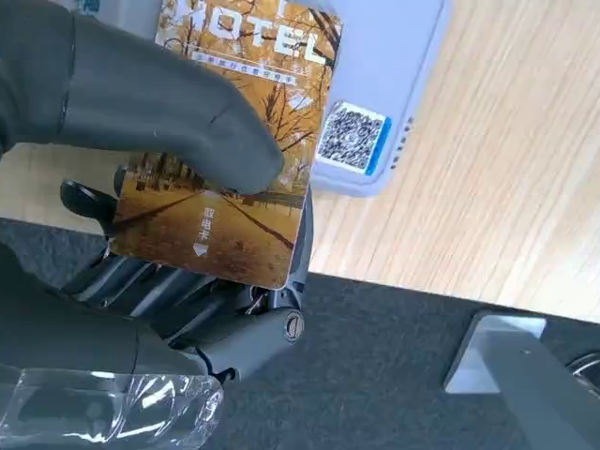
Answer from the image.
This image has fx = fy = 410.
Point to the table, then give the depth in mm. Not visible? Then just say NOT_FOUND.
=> (543, 187), 232 millimetres
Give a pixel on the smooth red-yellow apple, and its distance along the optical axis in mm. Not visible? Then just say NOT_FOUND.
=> NOT_FOUND
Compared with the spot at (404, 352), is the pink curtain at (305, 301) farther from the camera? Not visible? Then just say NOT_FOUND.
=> NOT_FOUND
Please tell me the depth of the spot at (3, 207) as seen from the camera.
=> around 169 millimetres
